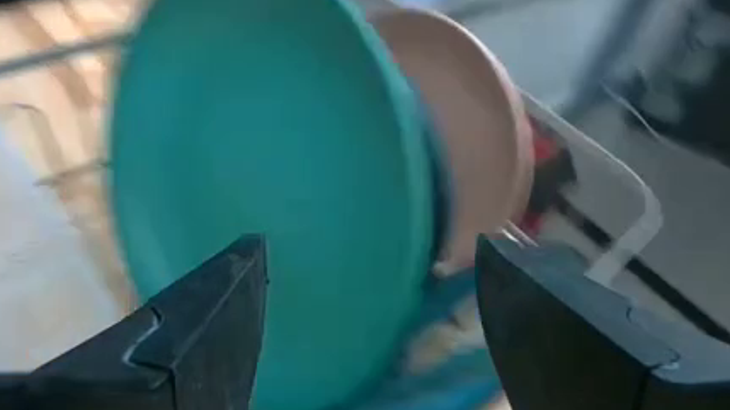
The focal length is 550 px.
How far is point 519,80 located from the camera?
7.208 ft

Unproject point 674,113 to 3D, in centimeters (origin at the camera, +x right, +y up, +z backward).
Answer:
(115.2, 34.5, -208.8)

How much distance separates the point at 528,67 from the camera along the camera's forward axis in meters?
2.277

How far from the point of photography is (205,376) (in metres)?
0.069

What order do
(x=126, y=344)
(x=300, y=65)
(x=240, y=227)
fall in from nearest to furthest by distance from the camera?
(x=126, y=344), (x=300, y=65), (x=240, y=227)

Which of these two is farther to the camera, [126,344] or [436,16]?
[436,16]

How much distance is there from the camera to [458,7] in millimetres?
2505

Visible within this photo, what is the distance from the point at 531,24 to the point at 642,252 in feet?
4.134

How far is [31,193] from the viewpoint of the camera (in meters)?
0.285

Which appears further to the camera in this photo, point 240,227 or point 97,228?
point 97,228

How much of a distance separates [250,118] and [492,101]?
0.504 ft

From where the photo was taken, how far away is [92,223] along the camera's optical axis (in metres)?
0.428

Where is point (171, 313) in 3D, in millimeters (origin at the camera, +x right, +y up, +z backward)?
(-25, -14, -71)

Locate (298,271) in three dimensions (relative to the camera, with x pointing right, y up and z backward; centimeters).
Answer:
(-3.8, -3.7, -31.4)

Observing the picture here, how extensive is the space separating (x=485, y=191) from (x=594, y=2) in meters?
2.866

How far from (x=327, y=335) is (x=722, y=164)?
228.2cm

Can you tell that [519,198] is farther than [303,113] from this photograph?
Yes

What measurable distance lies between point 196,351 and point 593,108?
7.670 ft

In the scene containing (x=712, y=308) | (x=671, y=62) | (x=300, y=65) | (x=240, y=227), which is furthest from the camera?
(x=671, y=62)

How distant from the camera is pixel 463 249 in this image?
366 millimetres

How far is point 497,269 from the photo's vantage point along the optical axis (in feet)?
0.316

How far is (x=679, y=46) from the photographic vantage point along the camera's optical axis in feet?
6.644
